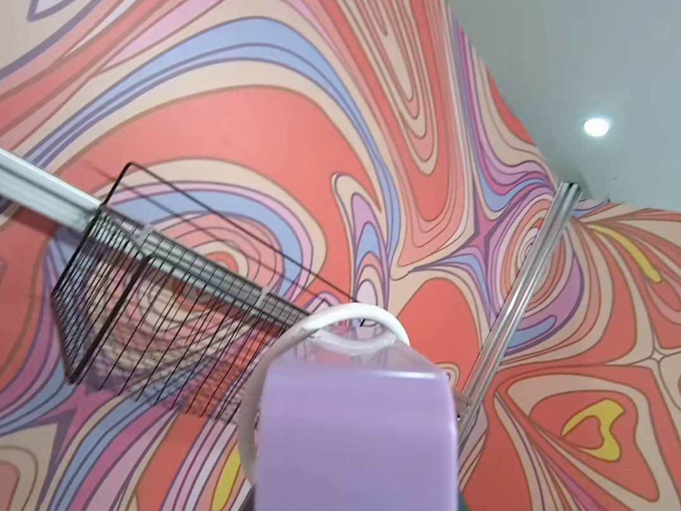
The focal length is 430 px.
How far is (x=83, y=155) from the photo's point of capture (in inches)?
15.74

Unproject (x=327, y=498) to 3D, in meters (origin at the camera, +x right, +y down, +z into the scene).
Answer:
(-0.002, 0.036, 0.067)

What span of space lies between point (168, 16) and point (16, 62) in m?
0.136

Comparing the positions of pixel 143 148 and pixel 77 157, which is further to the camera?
pixel 143 148

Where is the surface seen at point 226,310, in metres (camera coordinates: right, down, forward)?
(-0.141, 0.064, 0.533)

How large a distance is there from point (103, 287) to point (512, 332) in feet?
2.550

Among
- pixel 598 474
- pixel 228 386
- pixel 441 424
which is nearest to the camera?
pixel 441 424

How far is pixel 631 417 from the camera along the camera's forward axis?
0.710 m

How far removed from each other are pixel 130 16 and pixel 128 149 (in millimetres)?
113

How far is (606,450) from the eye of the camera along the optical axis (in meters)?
0.715

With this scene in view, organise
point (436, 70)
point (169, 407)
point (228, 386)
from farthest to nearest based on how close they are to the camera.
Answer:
point (436, 70), point (228, 386), point (169, 407)

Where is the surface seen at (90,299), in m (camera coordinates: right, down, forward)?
(-0.251, 0.042, 0.432)

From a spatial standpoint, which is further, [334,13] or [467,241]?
[467,241]

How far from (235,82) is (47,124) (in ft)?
0.610

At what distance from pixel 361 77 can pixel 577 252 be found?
0.600m

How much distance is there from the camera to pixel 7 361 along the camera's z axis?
402 millimetres

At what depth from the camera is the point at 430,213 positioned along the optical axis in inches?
28.49

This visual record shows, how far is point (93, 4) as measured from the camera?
375 millimetres

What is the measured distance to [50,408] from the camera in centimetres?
43.5

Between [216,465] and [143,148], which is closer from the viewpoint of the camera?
[143,148]

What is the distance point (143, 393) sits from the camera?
491 mm

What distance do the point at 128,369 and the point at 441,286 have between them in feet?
1.728

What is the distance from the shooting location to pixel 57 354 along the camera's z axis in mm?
428
